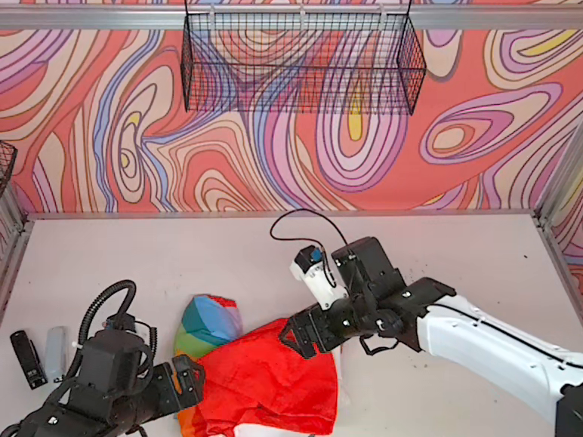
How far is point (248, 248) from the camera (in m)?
0.794
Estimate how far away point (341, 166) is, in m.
1.176
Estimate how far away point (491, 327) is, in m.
0.577
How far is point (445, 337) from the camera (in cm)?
59.7
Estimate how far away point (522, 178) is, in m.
1.201
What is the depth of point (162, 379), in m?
0.707
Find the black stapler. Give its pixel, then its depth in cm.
(27, 355), 96.6 cm
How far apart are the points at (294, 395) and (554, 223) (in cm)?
78.6
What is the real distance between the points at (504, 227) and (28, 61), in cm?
103.3
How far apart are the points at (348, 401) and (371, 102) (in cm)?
56.1
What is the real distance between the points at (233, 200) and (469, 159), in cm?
51.0
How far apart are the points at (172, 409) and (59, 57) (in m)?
0.665
